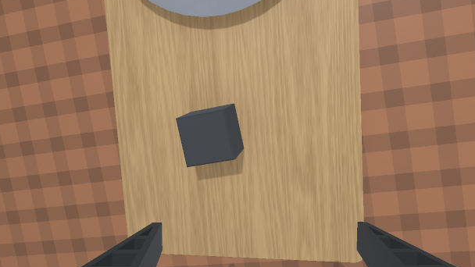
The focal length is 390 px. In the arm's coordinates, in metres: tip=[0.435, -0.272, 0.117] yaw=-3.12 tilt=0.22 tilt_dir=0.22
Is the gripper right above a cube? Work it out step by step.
Cube: pixel (210, 135)
Spot straight below the gripper: (290, 141)
Gap right in the image ≈ -0.058 m
Gap up in the image ≈ 0.010 m
Image right, in the arm's axes = (cos(yaw), sin(yaw)) = (cos(-3.12), sin(-3.12)) = (-1.000, -0.022)
Image up, in the arm's axes = (-sin(yaw), cos(yaw)) = (0.022, -1.000)
Move = gap right × image right + gap up × image up = -0.058 × (-1.000, -0.022) + 0.010 × (0.022, -1.000) = (0.058, -0.009) m
Target = tip + move = (0.435, -0.272) + (0.058, -0.009) = (0.493, -0.281) m
Distance to move = √(0.058² + (-0.009)²) = 0.059 m
Lined up (within 0.02 m)? 0.059 ≥ 0.02, so no
